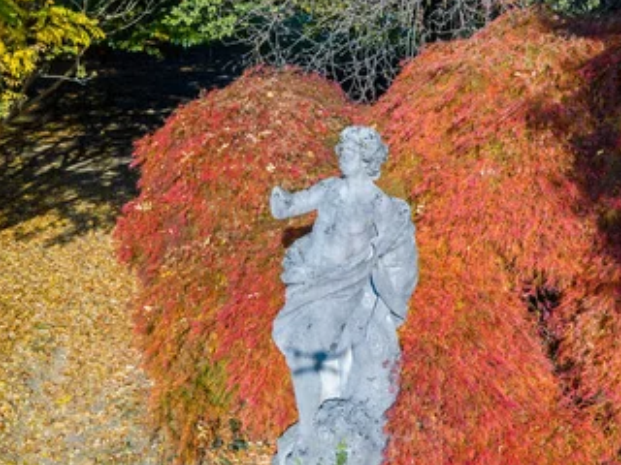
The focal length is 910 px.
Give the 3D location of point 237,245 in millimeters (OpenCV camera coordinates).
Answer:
(-544, 94, 7072)

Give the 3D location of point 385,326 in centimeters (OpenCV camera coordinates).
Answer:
(41, 51, 499)

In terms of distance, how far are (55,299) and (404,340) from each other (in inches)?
246

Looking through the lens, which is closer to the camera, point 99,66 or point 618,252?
point 618,252

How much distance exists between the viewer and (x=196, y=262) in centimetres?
733

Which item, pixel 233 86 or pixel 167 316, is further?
pixel 233 86

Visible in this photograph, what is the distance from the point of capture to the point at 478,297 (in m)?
5.78

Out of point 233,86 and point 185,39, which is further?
point 185,39

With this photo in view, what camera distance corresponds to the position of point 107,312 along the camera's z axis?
10.3 metres

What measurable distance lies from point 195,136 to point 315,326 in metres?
3.82

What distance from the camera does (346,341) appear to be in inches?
197

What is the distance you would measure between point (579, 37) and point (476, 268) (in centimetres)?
214

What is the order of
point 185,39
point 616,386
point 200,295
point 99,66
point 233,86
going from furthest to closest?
1. point 99,66
2. point 185,39
3. point 233,86
4. point 200,295
5. point 616,386

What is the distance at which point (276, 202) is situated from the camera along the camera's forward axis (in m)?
4.86

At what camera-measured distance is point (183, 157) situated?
824cm

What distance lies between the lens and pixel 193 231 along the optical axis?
7.64 meters

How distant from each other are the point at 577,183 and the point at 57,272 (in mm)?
7359

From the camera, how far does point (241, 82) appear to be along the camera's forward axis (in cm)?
906

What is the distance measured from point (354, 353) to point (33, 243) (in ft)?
27.7

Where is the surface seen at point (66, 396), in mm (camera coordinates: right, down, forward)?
(-2150, 1459, 8518)

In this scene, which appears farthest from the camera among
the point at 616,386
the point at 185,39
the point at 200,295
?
the point at 185,39

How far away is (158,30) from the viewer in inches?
487

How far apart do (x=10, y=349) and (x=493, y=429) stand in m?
5.74
